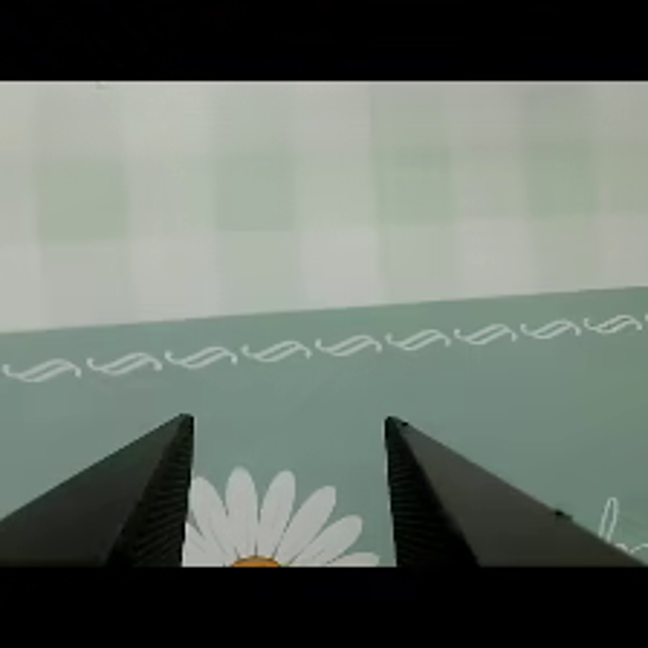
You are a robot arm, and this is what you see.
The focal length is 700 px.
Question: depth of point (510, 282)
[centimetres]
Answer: 34.5 cm.

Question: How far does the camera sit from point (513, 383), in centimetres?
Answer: 34.2 cm.

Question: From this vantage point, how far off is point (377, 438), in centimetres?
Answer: 32.8 cm.

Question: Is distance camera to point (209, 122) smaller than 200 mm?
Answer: No.

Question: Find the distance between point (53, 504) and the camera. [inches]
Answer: 3.3 in.

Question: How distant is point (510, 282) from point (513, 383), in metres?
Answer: 0.050 m.

